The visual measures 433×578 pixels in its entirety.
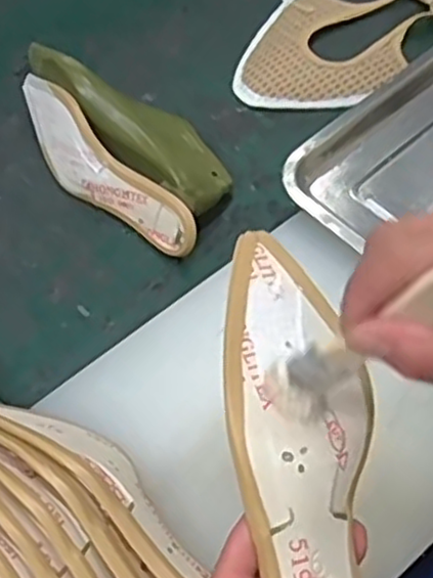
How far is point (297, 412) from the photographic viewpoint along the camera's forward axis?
0.333m

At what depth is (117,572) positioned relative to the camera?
411mm

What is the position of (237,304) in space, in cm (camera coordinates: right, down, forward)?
(1.1, 0.8, 36.5)

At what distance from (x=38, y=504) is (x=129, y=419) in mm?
216

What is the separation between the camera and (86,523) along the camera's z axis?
0.417 m

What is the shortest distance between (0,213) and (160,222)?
160 mm

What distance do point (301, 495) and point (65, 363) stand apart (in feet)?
1.006

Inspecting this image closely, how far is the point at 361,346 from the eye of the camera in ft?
0.896

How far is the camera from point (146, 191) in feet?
2.075

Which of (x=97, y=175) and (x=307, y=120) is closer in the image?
(x=97, y=175)

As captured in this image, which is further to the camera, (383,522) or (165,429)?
(165,429)

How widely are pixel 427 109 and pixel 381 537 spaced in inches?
14.76

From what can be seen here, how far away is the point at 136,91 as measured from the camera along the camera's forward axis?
0.771m

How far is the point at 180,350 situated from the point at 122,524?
0.250 meters

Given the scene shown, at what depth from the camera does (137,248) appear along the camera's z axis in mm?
648

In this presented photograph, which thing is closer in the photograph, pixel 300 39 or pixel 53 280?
pixel 53 280

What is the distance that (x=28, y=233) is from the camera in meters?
0.658

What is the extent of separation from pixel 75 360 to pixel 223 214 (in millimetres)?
190

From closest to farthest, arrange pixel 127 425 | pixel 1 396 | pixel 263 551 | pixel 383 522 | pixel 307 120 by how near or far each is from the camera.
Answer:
pixel 263 551
pixel 383 522
pixel 1 396
pixel 127 425
pixel 307 120

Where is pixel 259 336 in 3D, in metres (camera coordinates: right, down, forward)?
(0.021, 0.023, 0.357)

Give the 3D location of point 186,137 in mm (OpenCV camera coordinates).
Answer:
(-28, -142, 675)

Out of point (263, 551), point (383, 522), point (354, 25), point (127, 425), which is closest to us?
point (263, 551)

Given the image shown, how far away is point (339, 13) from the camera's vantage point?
809 millimetres
